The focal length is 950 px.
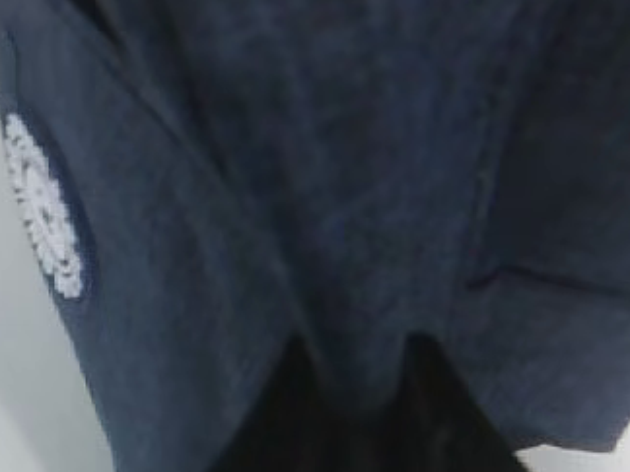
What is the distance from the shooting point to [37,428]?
0.750ft

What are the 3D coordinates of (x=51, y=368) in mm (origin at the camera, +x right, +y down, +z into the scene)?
(-63, 31, 235)

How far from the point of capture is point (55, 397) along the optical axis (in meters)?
0.232

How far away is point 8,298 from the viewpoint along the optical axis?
239 mm

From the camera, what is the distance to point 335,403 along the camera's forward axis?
0.104m

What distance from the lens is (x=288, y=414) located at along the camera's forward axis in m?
0.099

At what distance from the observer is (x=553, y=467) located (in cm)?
25.6

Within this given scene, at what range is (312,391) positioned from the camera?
104 millimetres

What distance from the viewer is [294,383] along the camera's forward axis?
0.106 metres

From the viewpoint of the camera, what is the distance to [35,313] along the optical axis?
0.239 m
